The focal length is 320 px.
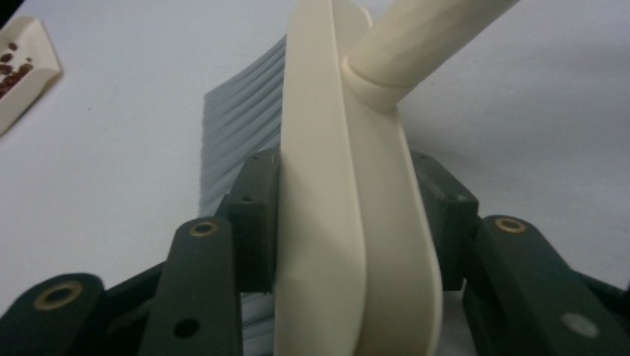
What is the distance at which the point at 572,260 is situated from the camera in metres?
0.09

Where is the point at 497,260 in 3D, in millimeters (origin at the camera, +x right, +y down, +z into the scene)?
(37, 17, 65)

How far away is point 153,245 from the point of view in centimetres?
15.7

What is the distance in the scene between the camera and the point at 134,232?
16.7 centimetres

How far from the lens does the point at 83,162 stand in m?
0.22

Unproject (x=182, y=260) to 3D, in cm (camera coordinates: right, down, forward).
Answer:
(-2.6, 1.6, 6.3)

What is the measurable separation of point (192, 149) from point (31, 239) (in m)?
0.13

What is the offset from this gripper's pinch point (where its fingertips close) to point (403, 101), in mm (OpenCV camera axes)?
(28, -38, 21)

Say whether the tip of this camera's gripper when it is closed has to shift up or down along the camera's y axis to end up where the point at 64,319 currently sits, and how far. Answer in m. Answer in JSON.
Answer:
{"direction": "down", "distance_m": 0.016}

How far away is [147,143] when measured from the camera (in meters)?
0.20

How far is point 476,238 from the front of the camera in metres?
0.08

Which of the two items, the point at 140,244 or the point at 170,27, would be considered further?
the point at 170,27

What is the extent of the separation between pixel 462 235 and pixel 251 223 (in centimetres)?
5.1

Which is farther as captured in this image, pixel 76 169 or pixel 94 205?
pixel 76 169

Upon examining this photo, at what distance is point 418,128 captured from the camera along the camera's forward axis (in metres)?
0.12

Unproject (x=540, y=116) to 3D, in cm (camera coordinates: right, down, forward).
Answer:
(7.6, -2.1, 10.8)

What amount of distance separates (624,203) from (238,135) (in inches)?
5.86

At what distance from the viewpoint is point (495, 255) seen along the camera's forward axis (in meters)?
0.07

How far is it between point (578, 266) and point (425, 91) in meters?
0.08

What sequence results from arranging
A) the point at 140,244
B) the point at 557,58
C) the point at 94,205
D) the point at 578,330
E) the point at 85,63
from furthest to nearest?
the point at 85,63 > the point at 94,205 > the point at 140,244 > the point at 557,58 > the point at 578,330

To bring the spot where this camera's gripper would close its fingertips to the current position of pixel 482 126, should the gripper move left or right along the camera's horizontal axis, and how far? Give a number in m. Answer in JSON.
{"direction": "right", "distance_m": 0.051}

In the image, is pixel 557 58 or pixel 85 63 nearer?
pixel 557 58

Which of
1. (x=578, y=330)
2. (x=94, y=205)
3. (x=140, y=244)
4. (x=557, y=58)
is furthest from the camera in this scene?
(x=94, y=205)

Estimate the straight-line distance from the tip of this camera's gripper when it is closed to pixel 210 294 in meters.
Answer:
0.06

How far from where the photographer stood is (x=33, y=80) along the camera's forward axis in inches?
11.70

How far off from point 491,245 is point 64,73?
370 millimetres
